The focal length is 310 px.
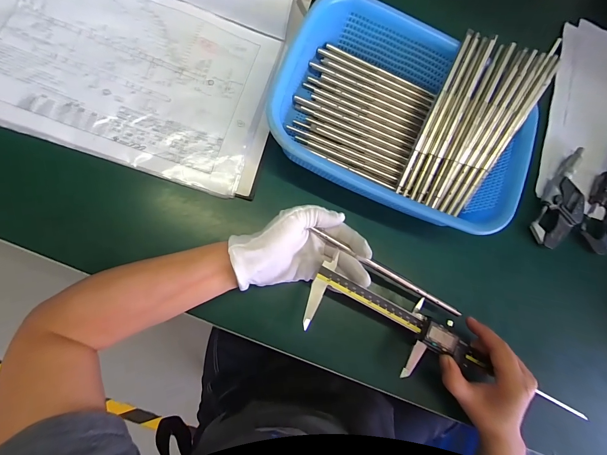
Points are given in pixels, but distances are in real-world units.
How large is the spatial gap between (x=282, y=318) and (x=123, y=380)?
80.9 centimetres

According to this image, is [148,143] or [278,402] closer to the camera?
[148,143]

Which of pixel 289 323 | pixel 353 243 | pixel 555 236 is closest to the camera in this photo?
pixel 353 243

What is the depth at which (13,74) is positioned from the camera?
322mm

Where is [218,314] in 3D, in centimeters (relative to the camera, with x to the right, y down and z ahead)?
(-9.2, 9.5, 33.3)

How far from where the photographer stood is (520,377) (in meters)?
0.300

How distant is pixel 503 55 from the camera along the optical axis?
1.134 feet

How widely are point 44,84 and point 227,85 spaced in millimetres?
190

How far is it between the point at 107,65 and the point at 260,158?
0.637 ft

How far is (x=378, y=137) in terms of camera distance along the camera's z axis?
378 millimetres

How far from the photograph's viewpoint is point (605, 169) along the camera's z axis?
439 mm

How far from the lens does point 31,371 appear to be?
0.239 metres

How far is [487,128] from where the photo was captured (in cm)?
35.0

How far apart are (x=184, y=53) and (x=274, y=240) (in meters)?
0.255

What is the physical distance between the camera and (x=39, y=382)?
23.7cm

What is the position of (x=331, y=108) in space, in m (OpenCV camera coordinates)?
(0.034, -0.145, 0.372)

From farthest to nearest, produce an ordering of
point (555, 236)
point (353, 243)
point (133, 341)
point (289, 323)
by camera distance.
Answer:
point (133, 341) > point (555, 236) > point (289, 323) > point (353, 243)

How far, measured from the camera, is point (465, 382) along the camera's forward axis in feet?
1.041

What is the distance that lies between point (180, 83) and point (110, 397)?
914mm

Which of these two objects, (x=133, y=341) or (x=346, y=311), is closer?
(x=346, y=311)

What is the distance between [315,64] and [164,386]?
94.8 centimetres

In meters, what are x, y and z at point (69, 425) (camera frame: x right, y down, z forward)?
(-0.158, 0.133, 0.206)

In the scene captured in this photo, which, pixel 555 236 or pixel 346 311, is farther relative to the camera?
pixel 555 236
